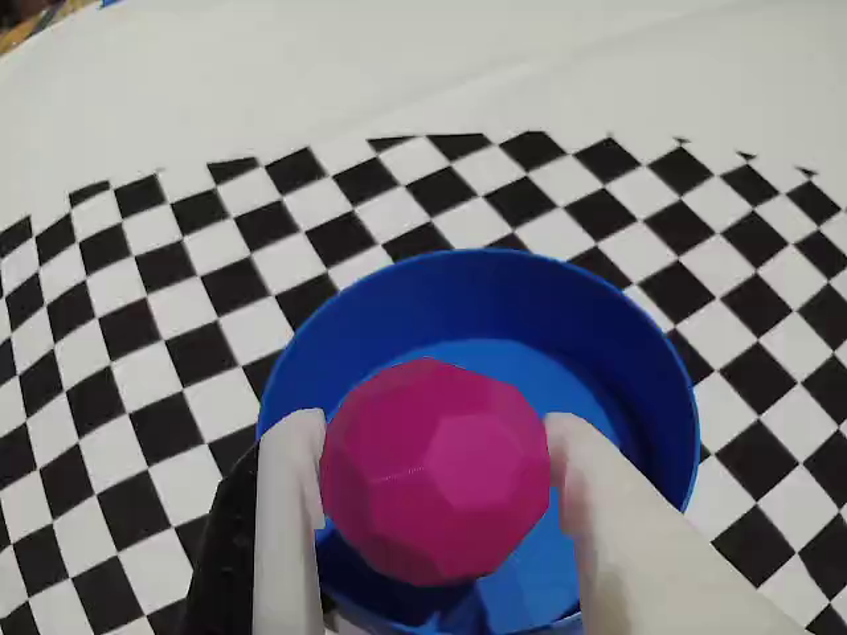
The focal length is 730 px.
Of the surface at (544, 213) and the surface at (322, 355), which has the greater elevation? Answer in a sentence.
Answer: It's the surface at (322, 355).
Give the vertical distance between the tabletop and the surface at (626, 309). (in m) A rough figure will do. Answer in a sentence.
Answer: It's 0.04 metres up.
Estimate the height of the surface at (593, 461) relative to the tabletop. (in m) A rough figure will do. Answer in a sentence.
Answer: It's 0.09 metres up.
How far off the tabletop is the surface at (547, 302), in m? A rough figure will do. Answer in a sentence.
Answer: Its height is 0.02 metres.
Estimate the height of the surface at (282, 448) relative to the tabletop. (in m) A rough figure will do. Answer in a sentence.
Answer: It's 0.08 metres up.
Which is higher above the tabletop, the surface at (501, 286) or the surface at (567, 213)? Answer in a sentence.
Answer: The surface at (501, 286) is higher.
